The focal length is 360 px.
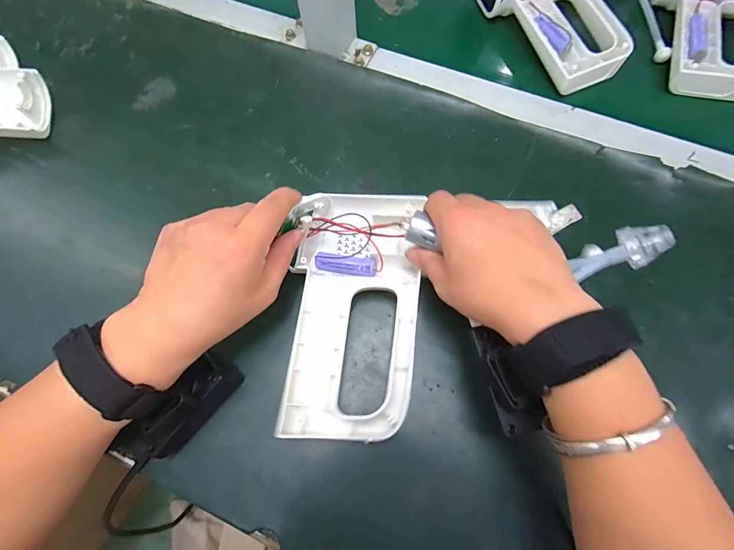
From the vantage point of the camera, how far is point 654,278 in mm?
295

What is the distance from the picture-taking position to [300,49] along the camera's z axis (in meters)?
0.390

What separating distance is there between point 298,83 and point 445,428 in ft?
1.153

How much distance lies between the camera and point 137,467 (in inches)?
10.08

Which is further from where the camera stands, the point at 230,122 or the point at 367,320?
the point at 230,122

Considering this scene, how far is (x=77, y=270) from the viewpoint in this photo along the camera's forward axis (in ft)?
1.038

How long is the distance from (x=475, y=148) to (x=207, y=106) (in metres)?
0.274

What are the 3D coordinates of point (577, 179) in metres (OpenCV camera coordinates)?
(0.190, -0.086, 0.328)

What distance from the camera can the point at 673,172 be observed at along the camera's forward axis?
320 mm

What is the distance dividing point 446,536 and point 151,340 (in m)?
0.231

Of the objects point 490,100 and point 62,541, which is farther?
point 62,541

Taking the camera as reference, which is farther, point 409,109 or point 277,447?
point 409,109

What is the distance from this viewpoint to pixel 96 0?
0.427 meters

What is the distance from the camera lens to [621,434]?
164mm

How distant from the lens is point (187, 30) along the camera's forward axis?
39.9 centimetres

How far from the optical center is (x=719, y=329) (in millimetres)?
281

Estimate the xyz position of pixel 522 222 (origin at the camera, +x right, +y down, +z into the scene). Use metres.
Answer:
(0.094, -0.032, 0.219)

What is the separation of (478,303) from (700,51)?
38.9 cm

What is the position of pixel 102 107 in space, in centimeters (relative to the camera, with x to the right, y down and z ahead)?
(-27.6, -17.5, 38.0)

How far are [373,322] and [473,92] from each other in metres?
0.255

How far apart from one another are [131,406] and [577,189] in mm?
377

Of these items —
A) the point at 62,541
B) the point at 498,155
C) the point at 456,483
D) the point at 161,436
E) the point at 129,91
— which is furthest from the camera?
the point at 62,541

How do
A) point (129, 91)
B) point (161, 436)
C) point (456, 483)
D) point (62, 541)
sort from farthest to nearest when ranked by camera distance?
point (62, 541) → point (129, 91) → point (456, 483) → point (161, 436)
